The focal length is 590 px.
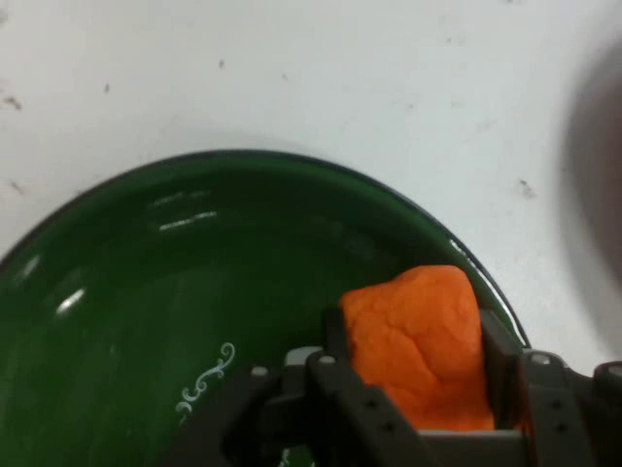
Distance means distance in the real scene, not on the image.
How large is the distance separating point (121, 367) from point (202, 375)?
0.103 feet

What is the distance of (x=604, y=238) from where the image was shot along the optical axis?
279 millimetres

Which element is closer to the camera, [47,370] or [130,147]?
[47,370]

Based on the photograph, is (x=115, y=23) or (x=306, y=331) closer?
(x=306, y=331)

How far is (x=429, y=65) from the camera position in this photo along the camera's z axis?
29.6cm

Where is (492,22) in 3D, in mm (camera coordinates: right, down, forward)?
(92, -108, 304)

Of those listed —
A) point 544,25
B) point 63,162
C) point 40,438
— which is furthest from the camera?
point 544,25

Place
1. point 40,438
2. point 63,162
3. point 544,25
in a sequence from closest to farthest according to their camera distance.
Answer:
point 40,438, point 63,162, point 544,25

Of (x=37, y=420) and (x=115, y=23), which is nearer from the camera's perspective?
(x=37, y=420)

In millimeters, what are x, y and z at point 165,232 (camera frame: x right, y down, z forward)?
(-60, 0, 241)

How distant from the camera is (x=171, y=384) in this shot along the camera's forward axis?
9.14 inches

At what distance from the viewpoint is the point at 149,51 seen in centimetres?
28.2

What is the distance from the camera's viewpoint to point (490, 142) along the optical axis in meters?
0.289

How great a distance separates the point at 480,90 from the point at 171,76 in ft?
0.497

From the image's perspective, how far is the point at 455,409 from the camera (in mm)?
154

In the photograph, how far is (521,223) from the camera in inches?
10.94

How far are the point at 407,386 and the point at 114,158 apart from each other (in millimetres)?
175

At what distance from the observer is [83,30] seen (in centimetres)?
27.8

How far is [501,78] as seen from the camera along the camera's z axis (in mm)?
298

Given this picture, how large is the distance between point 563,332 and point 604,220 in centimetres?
5.9

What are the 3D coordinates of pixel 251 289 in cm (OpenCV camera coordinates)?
(-2.5, 2.3, 24.2)

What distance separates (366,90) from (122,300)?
0.493 feet

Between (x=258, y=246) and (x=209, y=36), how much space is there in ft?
0.371
